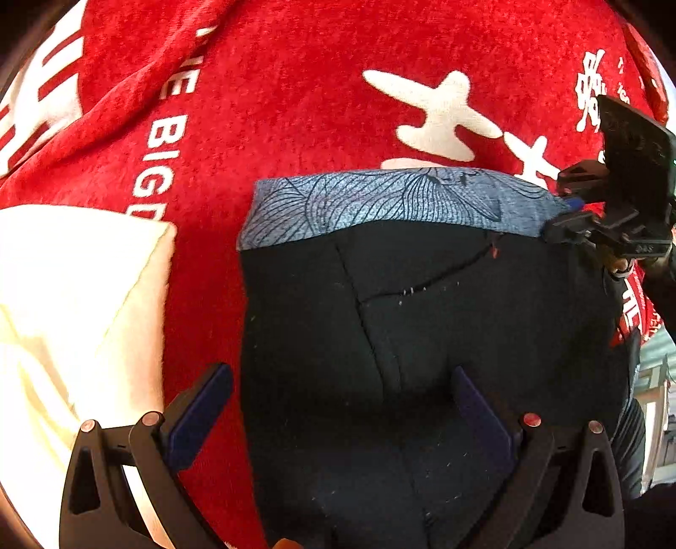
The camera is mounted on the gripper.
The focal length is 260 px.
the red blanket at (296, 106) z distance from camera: 18.0cm
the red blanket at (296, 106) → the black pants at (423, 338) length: 20.3cm
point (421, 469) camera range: 9.6cm
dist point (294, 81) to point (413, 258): 17.9cm
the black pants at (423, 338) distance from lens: 11.8cm
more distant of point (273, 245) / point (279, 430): Point (273, 245)
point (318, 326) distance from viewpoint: 11.7cm
